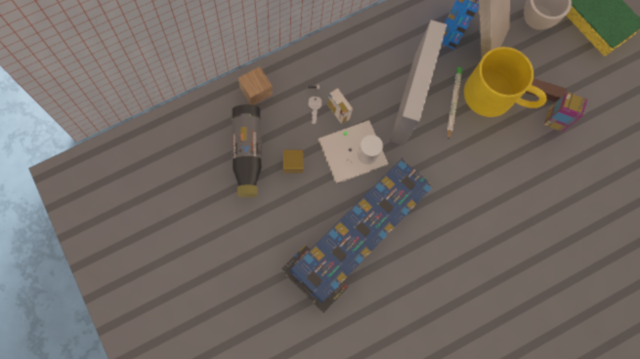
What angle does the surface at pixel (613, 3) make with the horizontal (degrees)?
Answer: 0
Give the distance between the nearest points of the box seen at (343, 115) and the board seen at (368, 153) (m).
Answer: 0.011
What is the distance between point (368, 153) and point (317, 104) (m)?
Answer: 0.134
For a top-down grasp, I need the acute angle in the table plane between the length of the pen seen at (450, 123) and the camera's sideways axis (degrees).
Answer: 78
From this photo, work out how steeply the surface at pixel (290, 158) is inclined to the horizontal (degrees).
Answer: 0
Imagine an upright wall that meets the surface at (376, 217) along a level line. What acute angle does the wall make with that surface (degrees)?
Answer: 82
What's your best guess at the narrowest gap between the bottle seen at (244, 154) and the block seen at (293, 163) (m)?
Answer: 0.034
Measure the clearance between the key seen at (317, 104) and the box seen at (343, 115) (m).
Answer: 0.010
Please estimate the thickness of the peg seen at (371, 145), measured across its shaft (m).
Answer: 0.033
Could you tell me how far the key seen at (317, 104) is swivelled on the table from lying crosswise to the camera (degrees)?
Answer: 86
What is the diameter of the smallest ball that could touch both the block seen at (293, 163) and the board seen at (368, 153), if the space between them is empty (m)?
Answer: 0.032
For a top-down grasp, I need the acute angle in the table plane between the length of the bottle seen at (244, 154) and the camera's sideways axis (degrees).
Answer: 87
